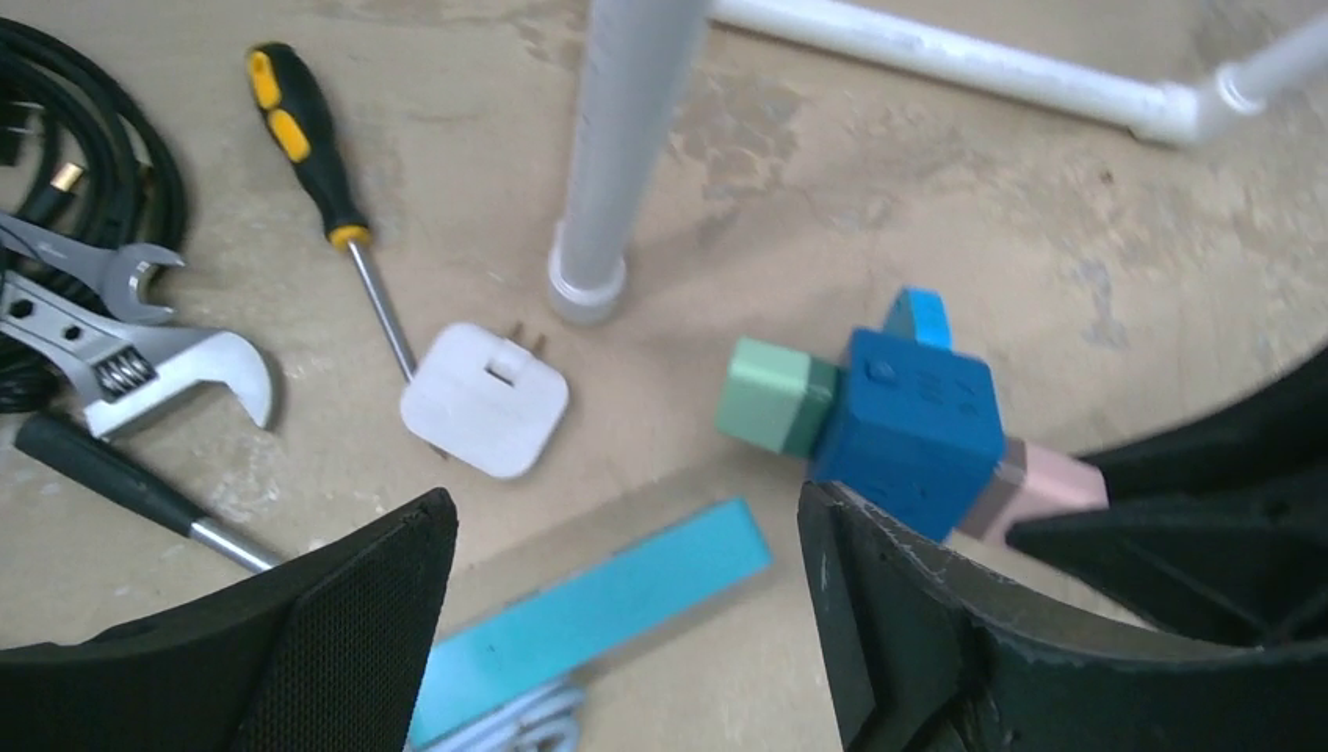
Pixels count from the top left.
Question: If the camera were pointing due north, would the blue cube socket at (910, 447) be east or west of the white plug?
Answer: east

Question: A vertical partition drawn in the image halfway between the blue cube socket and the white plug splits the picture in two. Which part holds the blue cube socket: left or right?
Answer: right

